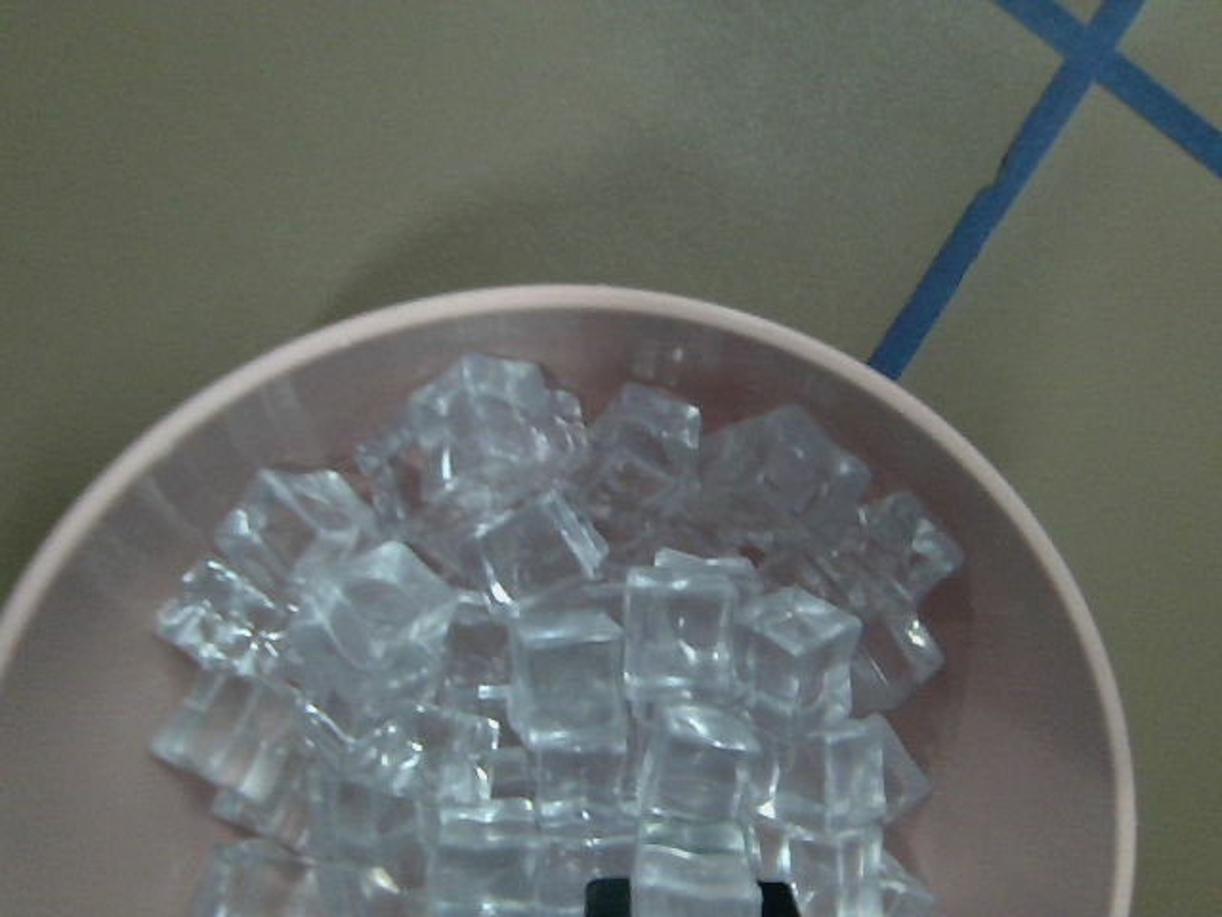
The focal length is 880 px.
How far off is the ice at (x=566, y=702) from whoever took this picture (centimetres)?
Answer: Close to 18.1 cm.
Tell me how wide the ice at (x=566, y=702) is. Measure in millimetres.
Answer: I'd put it at 22 mm.
